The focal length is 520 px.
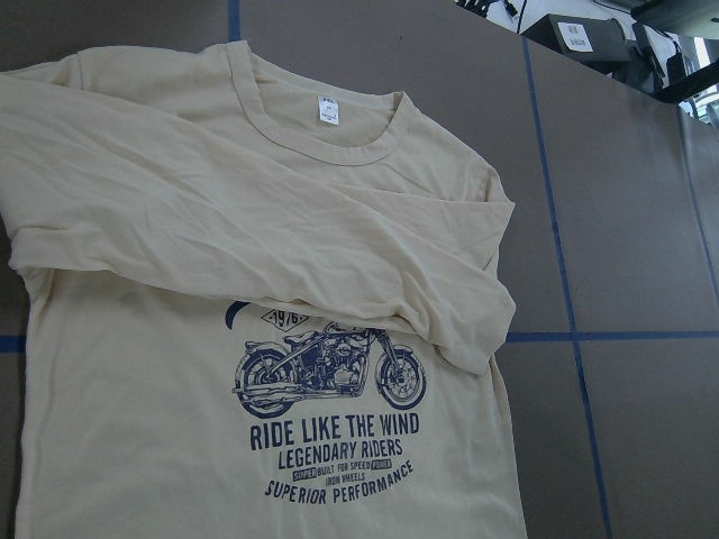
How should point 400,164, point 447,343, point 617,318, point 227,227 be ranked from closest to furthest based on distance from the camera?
1. point 227,227
2. point 447,343
3. point 400,164
4. point 617,318

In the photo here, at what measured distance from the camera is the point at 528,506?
498mm

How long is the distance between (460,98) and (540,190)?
151 mm

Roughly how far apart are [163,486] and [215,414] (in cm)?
5.3

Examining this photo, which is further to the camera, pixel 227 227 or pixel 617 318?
pixel 617 318

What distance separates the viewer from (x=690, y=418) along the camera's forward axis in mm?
704

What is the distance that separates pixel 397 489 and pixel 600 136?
588mm

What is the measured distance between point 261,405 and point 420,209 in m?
0.242

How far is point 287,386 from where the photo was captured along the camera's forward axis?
15.33 inches

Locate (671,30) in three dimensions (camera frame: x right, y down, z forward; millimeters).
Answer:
(548, -426, 915)

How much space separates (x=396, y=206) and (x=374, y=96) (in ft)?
0.382

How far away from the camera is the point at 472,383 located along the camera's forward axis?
19.36 inches

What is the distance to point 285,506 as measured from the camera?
0.365 metres

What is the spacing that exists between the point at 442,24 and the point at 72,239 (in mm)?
476

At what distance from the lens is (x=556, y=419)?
1.808ft

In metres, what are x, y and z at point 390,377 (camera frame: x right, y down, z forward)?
(0.026, 0.090, 0.444)

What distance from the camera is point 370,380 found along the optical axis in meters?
0.432

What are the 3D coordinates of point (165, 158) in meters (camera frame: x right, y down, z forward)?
(-0.141, -0.083, 0.379)

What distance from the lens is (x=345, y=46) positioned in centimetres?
50.9

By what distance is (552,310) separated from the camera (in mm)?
590

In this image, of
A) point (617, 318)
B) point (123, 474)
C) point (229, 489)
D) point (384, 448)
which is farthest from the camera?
point (617, 318)

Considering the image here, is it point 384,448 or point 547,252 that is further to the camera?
point 547,252

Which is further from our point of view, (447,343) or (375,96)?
(375,96)
